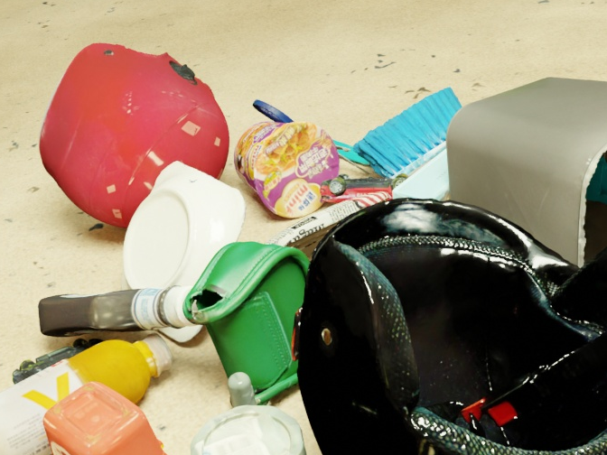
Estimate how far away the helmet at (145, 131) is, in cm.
96.3
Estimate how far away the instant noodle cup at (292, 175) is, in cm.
99.2
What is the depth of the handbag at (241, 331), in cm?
72.2
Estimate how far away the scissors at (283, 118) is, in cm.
104.5
